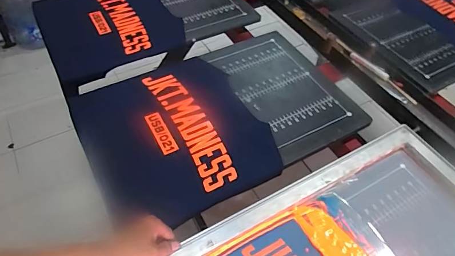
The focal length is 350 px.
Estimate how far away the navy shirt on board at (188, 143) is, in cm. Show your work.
Opposite edges: (101, 191), (268, 124)
Physical span: about 39.6 cm
Apparent span = sqrt((268 - 101)^2 + (191 - 124)^2) = 180 px
Distance = focal length * physical span / apparent span = 350 * 39.6 / 180 = 77.0 cm
